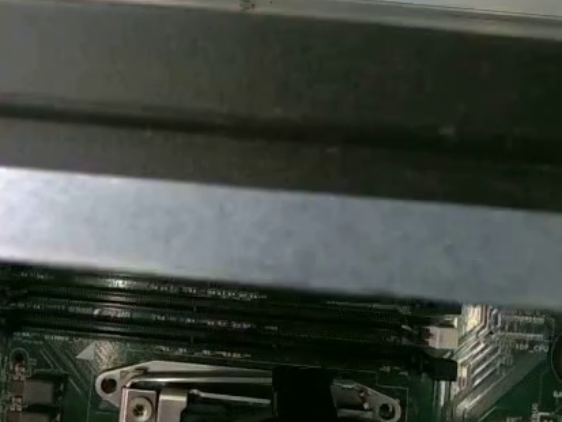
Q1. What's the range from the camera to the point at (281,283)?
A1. 1.5 inches.

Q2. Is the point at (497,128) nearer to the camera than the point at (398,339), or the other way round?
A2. The point at (497,128).

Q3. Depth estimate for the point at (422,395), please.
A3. 7.3 inches.

